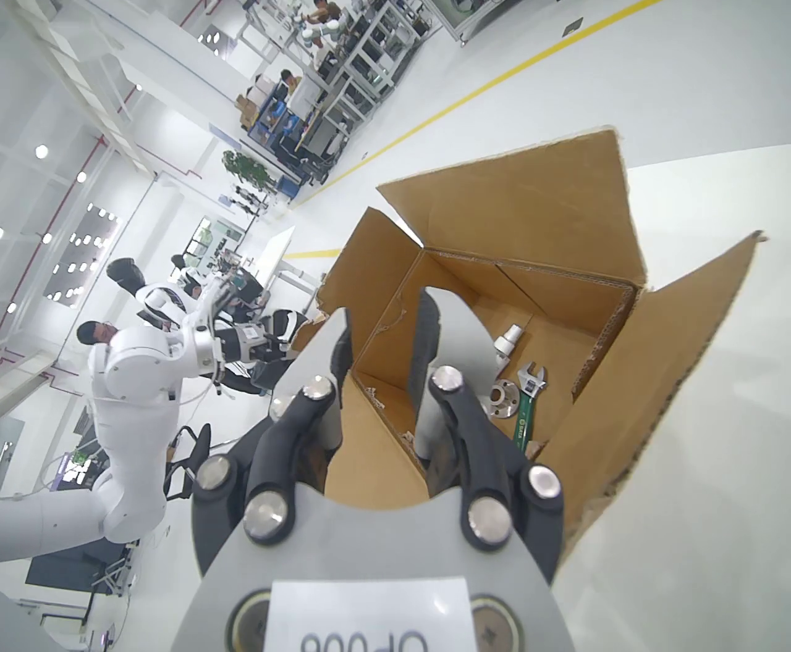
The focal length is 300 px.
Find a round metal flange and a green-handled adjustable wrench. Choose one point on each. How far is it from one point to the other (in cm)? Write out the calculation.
Round metal flange: at (503, 397), depth ≈ 40.6 cm
Green-handled adjustable wrench: at (531, 383), depth ≈ 39.3 cm
Offset across the image ≈ 3.9 cm
Depth offset = 40.6 - 39.3 = 1.3 cm
Distance = √(offset across the image² + depth offset²) = √(3.9² + 1.3²) = 4.1 cm
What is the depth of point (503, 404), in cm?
40.8
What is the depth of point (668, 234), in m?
0.343
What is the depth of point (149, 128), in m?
5.675
